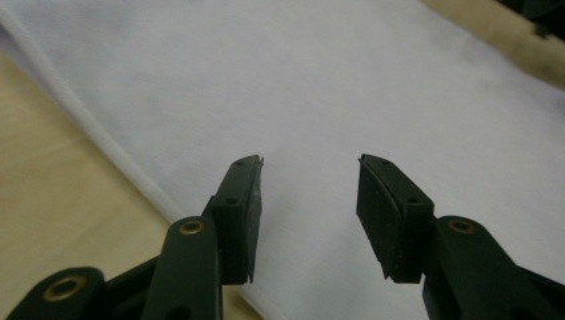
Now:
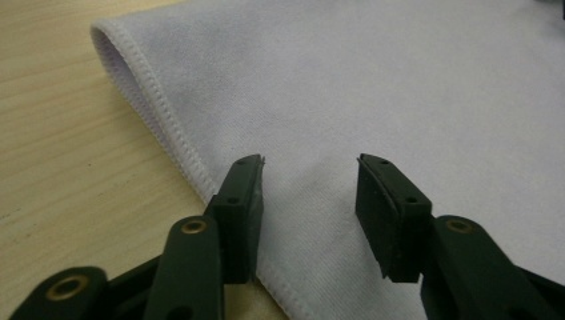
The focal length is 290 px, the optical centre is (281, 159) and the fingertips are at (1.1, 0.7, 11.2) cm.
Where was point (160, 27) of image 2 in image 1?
[35, 3]
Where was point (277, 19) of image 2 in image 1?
[149, 2]
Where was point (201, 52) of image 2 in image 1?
[77, 25]
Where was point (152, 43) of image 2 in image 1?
[29, 13]
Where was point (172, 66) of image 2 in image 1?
[50, 32]
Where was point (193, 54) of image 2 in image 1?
[68, 24]
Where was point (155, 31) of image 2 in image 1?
[31, 5]
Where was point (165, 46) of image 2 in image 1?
[41, 18]
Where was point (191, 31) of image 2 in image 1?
[65, 8]
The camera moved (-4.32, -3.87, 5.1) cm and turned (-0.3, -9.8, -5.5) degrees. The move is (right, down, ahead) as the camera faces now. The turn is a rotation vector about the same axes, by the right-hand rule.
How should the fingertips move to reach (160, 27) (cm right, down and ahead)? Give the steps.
Same point in image 1: (35, 3)
Lens distortion: small
Corrected for the turn = (35, 3) rotated by (0.3, 9.8, 5.5) degrees = (123, 0)
Shift in x = 123 - 160 = -37 px
Pixels from centre = 123 - 281 = -158 px
Depth = (focal length * move right - pixels from centre * move ahead) / shift = (290 * (-4.32) - (-158) * 5.1) / (-37) = (-1252.8 - (-805.8)) / (-37) = -447 / (-37) = 12.1 cm
Right of the camera = (x - centre x) * depth / focal length = (160 - 281) * 12.1 / 290 = -5.0 cm
Down from the camera = (y - centre y) * depth / focal length = (27 - 159) * 12.1 / 290 = -5.5 cm
From the fingertips = (right, down, depth) - fingertips = (-5.0, -5.5, 12.1) - (1.1, 0.7, 11.2) = (-6.1, -6.2, 0.9) cm
Between the fingers? no
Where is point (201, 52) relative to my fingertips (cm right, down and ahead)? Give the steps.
Same point in image 1: (77, 25)
Lens distortion: small
Corrected for the turn = (77, 25) rotated by (0.3, 9.8, 5.5) degrees = (155, 21)
Shift in x = 155 - 201 = -46 px
Pixels from centre = 155 - 281 = -126 px
Depth = (focal length * move right - pixels from centre * move ahead) / shift = (290 * (-4.32) - (-126) * 5.1) / (-46) = (-1252.8 - (-642.6)) / (-46) = -610.2 / (-46) = 13.3 cm
Right of the camera = (x - centre x) * depth / focal length = (201 - 281) * 13.3 / 290 = -3.7 cm
Down from the camera = (y - centre y) * depth / focal length = (52 - 159) * 13.3 / 290 = -4.9 cm
From the fingertips = (right, down, depth) - fingertips = (-3.7, -4.9, 13.3) - (1.1, 0.7, 11.2) = (-4.8, -5.6, 2.1) cm
Between the fingers? no
